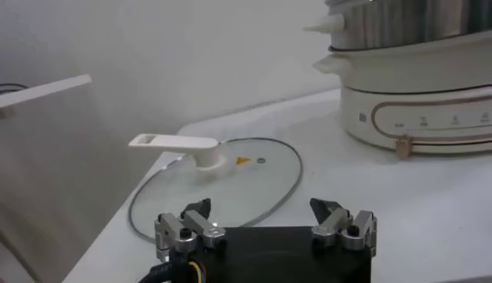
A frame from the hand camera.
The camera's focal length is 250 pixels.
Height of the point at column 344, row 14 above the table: 7.8 inches
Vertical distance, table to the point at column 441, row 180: 0.0 inches
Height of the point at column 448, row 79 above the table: 4.2 inches
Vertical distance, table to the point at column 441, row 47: 5.7 inches
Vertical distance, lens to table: 8.2 inches
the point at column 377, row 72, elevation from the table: 4.8 inches
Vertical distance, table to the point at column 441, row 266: 0.0 inches
